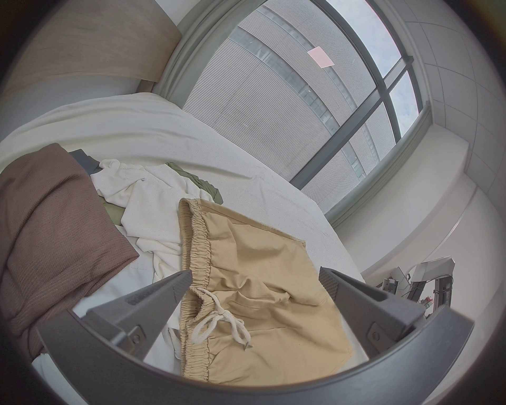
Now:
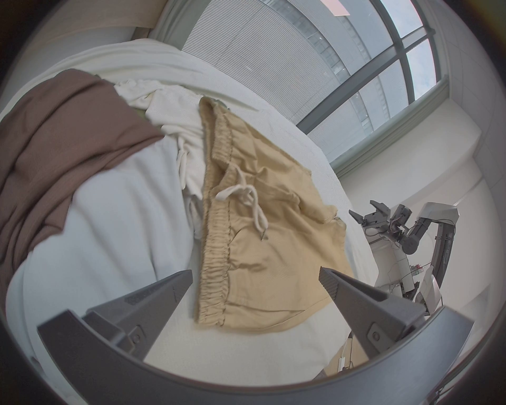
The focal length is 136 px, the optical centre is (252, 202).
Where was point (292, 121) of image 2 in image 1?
[286, 177]
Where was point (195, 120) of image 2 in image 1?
[173, 230]
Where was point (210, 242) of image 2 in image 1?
[189, 369]
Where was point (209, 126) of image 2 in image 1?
[186, 242]
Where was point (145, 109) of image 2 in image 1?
[123, 208]
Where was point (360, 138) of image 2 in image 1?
[353, 186]
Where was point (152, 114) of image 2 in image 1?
[128, 222]
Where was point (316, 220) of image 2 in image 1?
[310, 305]
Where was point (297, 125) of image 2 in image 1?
[292, 180]
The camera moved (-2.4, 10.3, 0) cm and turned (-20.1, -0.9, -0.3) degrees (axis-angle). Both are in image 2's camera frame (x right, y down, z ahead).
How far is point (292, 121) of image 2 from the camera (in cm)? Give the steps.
Same point in image 1: (286, 177)
Lens distortion: too large to triangulate
Depth by eye ≈ 133.4 cm
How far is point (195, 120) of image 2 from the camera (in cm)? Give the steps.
Same point in image 1: (173, 230)
Lens distortion: too large to triangulate
Depth by eye ≈ 18.4 cm
